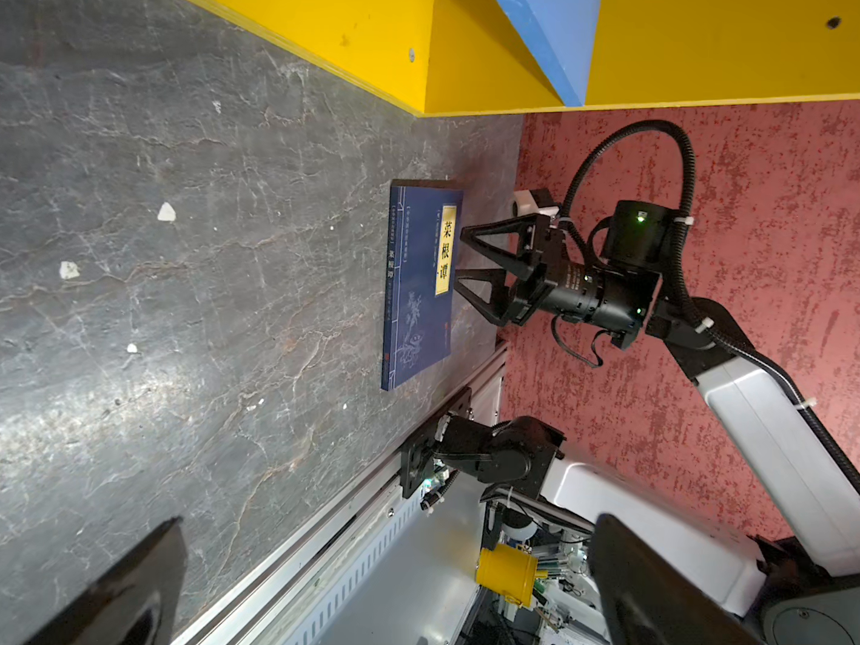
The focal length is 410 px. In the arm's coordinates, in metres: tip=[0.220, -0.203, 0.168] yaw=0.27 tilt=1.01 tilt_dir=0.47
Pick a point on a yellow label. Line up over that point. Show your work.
Yellow label: at (450, 209)
Where the gripper would land: (65, 372)
Offset right in the image: about 0.370 m
Offset up in the image: about 0.040 m
Image right, in the arm's axes = (cos(yaw), sin(yaw)) = (cos(0.27), sin(0.27)) = (0.964, 0.267)
Image up, in the arm's axes = (-sin(yaw), cos(yaw)) = (-0.267, 0.964)
Move = offset right * image right + offset up * image up = 0.370 * (0.964, 0.267) + 0.040 * (-0.267, 0.964) = (0.346, 0.137) m
Target = tip + move = (0.220, -0.203) + (0.346, 0.137) = (0.566, -0.066) m
Length of the move = sqrt(0.346^2 + 0.137^2) = 0.372 m
Lined up to begin with (within 0.02 m)? 0.372 >= 0.02, so no
